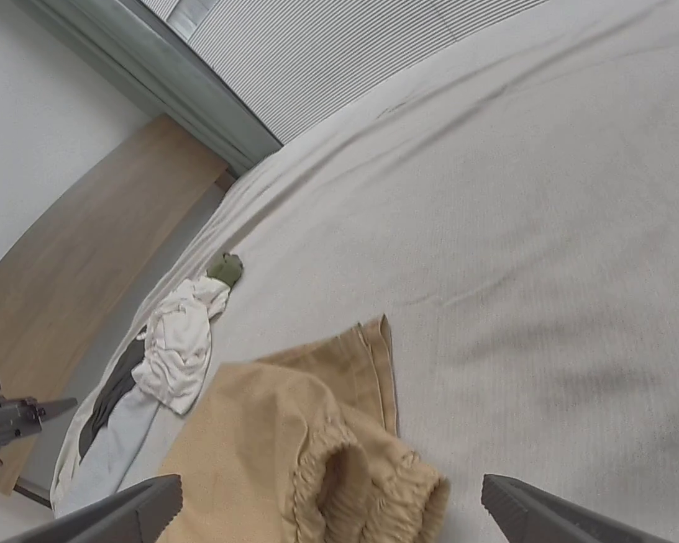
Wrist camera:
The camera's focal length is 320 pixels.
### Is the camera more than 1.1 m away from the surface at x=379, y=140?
Nope.

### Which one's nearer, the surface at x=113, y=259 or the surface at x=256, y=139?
surface at x=113, y=259

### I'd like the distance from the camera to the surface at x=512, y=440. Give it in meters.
0.126

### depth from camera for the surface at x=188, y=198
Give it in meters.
1.246

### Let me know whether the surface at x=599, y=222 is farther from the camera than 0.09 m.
Yep.

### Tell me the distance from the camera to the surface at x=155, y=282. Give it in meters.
1.068

